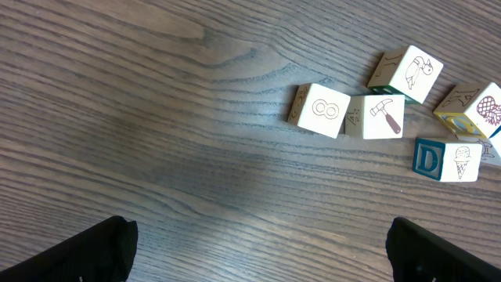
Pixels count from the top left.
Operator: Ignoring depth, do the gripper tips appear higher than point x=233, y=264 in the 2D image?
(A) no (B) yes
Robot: B
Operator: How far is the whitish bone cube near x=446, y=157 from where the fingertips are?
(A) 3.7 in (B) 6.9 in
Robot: B
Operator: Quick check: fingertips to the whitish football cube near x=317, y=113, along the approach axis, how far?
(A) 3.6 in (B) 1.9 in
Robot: A
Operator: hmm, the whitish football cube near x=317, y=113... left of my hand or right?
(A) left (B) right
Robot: B
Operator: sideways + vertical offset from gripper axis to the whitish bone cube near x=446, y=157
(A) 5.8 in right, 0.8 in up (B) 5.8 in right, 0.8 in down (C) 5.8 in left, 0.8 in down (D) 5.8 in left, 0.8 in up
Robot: B
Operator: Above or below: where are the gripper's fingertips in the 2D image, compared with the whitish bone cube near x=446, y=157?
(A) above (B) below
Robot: B
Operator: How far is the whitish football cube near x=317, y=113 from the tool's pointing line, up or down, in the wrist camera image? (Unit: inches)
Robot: 0.5 in up.
